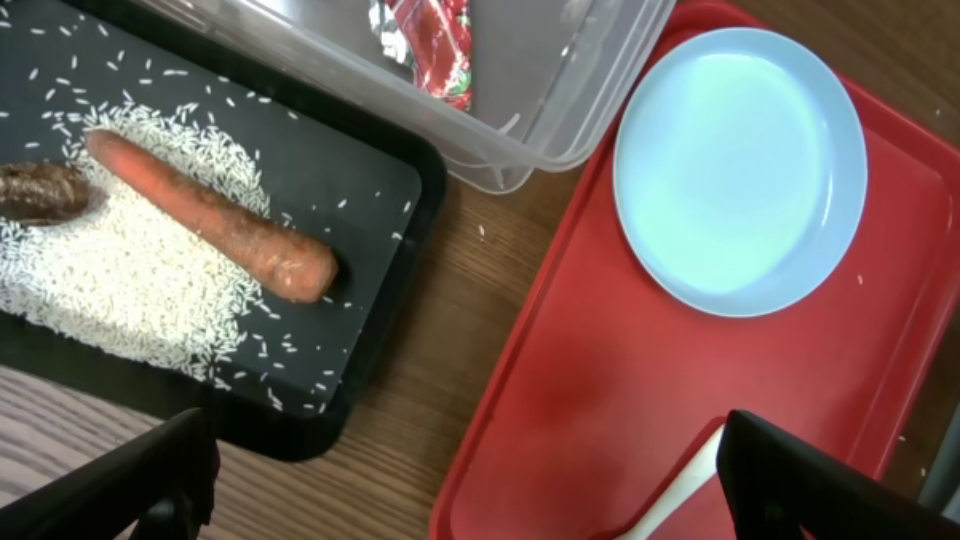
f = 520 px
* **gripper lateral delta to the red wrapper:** Left by 2.3 cm.
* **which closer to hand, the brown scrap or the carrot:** The carrot.
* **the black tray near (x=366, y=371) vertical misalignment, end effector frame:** Down by 12.0 cm.
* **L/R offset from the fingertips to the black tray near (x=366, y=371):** Left by 6.0 cm.
